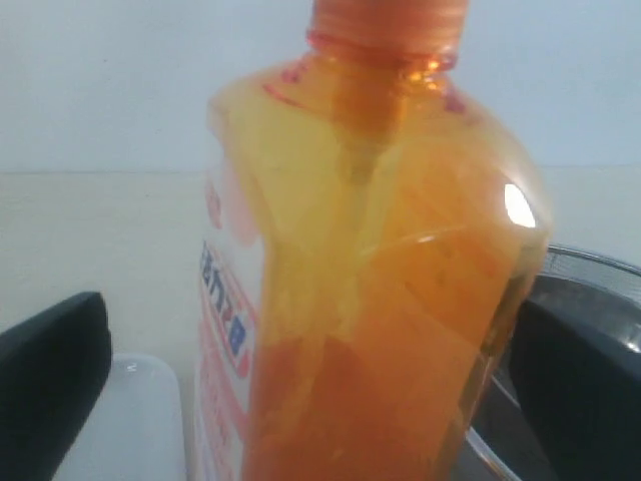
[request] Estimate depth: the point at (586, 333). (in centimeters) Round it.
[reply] 9 cm.
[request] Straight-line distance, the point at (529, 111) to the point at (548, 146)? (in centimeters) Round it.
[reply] About 6 cm, straight-line.
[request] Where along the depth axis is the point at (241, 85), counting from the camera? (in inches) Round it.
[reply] The camera is 19 in from the point at (241, 85).
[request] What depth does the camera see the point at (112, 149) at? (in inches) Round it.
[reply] It's 19 in away.
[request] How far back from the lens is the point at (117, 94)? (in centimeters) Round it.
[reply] 46 cm or so.
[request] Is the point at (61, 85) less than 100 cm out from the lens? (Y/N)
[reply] Y
